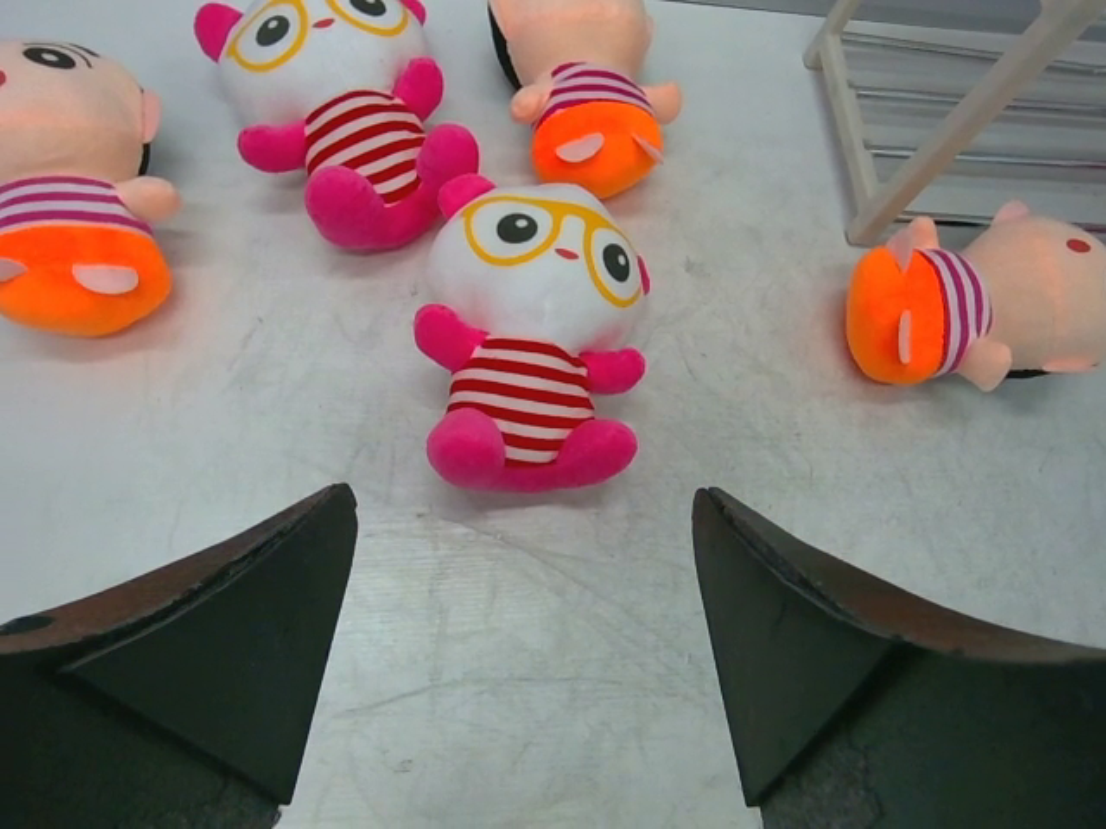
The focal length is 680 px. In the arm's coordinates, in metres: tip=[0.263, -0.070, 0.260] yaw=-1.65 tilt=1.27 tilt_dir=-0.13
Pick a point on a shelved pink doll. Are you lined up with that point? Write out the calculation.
Shelved pink doll: at (332, 82)
Where the gripper would land if lowered vertically: (476, 616)
Error right in the image: about -0.105 m
Error up in the image: about 0.294 m
Image right, in the arm's axes = (cos(yaw), sin(yaw)) = (cos(-1.65), sin(-1.65)) = (-0.079, -0.997)
Image up, in the arm's axes = (-sin(yaw), cos(yaw)) = (0.997, -0.079)
Move = error right * image right + error up * image up = -0.105 * (-0.079, -0.997) + 0.294 * (0.997, -0.079) = (0.301, 0.081) m
Goal = tip + move = (0.263, -0.070) + (0.301, 0.081) = (0.564, 0.011) m
Length of the move = sqrt(0.301^2 + 0.081^2) = 0.312 m
Lined up (within 0.02 m)? 0.312 >= 0.02, so no
